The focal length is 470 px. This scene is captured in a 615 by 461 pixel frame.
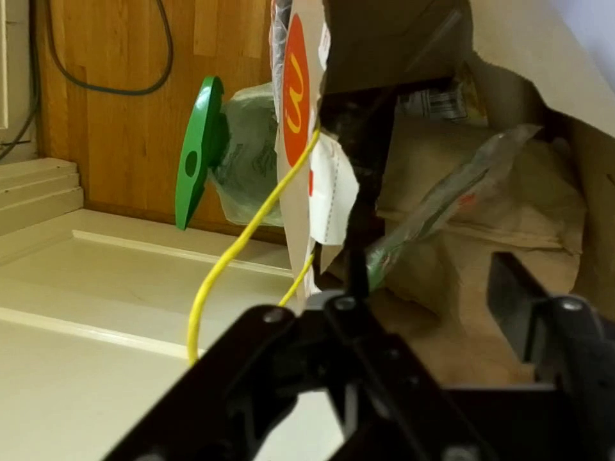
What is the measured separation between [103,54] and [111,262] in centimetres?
53.7

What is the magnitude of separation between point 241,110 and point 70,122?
61.1cm

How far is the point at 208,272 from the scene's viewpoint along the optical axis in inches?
41.57

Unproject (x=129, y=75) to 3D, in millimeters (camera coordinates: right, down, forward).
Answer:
(-441, -388, 1210)

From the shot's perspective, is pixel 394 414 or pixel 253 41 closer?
pixel 394 414

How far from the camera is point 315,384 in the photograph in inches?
4.72

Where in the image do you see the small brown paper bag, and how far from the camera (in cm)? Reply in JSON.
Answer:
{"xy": [526, 224], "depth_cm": 35.4}

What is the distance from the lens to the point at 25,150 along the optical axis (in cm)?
129.5

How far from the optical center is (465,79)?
0.36 metres

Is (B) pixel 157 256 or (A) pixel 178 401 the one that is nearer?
(A) pixel 178 401

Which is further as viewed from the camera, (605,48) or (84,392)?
(84,392)

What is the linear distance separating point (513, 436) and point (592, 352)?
0.03m

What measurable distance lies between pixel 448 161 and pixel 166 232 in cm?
100.1

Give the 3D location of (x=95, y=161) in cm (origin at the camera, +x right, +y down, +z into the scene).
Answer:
(-56.8, -18.5, 130.9)

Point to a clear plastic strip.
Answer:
(440, 200)

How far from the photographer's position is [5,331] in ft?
2.51

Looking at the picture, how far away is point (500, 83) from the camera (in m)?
0.34

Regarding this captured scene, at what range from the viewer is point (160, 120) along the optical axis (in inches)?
48.11

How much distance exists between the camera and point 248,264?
1106 millimetres
